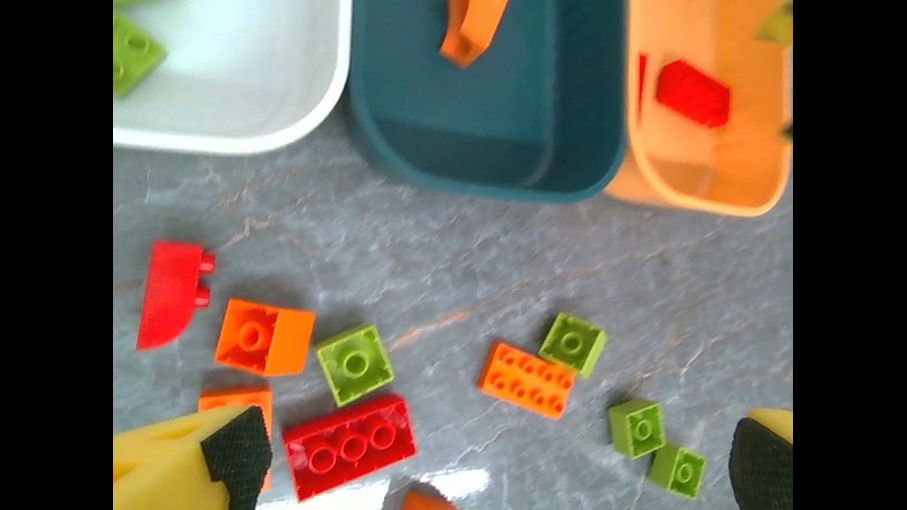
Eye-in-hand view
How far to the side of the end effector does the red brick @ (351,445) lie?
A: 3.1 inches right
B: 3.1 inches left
B

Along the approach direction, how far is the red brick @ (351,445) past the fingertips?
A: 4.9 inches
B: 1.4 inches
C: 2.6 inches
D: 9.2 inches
A

